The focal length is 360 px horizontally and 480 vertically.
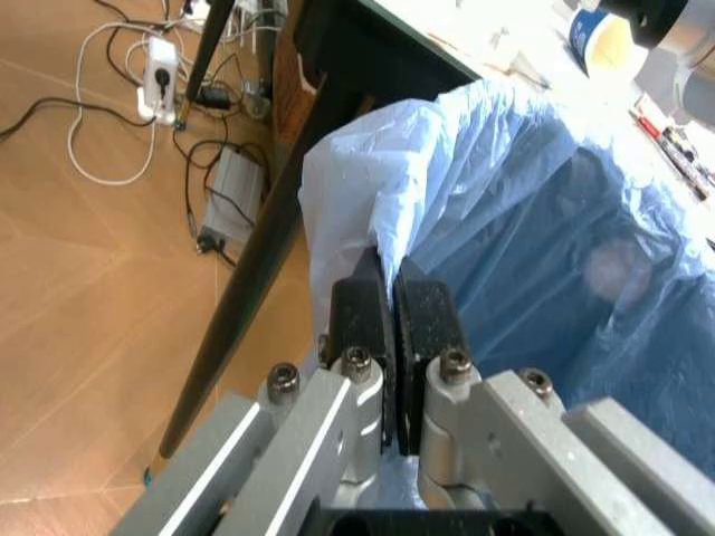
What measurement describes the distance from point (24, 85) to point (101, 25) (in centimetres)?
31.0

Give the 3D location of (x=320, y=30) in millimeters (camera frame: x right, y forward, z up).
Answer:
(-21, 215, 106)

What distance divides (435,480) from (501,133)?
0.455 ft

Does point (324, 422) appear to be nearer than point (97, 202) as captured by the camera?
Yes

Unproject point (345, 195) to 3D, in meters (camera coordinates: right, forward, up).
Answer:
(-0.004, 0.141, 0.021)

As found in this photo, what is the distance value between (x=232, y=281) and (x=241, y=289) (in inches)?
0.57

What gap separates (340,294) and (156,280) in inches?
35.06

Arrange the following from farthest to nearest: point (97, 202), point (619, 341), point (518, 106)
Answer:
point (97, 202) → point (619, 341) → point (518, 106)

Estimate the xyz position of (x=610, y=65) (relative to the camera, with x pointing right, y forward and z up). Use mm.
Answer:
(401, 568, 241)

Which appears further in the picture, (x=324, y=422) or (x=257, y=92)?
(x=257, y=92)

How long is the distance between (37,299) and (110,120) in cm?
43.8

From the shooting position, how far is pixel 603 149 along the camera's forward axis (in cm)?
19.7

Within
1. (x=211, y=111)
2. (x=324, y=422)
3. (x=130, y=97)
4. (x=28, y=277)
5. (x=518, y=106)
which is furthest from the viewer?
(x=211, y=111)

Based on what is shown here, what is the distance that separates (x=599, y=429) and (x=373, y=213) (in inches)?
3.20

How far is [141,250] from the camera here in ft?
2.865

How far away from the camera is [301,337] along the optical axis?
101.2cm

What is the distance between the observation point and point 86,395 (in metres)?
0.693

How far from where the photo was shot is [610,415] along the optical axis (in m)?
0.072

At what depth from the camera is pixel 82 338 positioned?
729 millimetres

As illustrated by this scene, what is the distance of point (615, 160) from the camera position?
0.647ft

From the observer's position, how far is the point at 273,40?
136.3 centimetres

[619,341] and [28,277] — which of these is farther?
[28,277]

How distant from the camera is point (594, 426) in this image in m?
0.071
